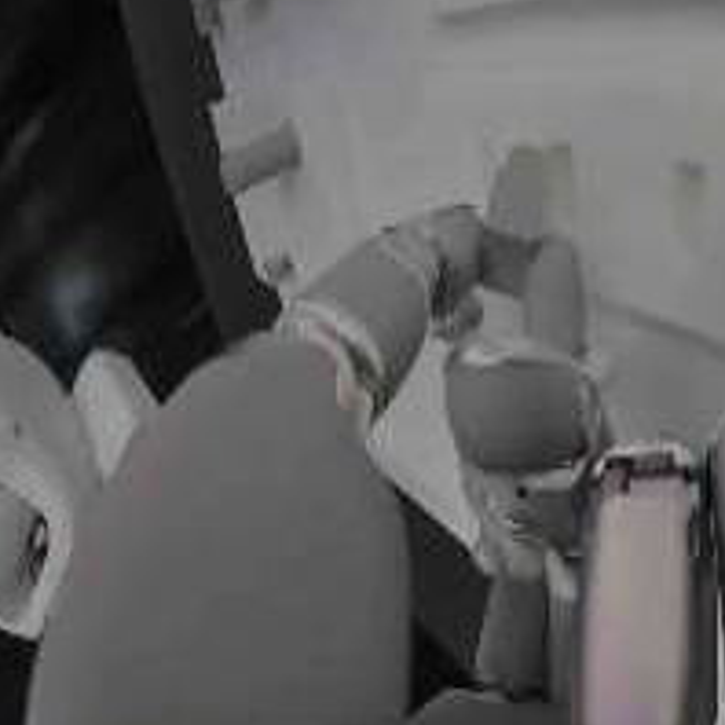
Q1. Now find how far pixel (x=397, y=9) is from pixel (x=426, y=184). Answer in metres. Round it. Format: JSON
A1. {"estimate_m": 0.05}

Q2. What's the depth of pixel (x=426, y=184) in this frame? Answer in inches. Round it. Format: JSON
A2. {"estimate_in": 7}

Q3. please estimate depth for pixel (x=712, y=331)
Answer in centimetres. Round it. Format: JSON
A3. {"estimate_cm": 10}

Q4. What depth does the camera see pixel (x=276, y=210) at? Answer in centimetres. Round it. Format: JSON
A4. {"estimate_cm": 28}

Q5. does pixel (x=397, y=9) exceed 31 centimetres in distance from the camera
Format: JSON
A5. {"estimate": false}

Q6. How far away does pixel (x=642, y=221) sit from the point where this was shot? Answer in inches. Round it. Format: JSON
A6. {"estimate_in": 4}

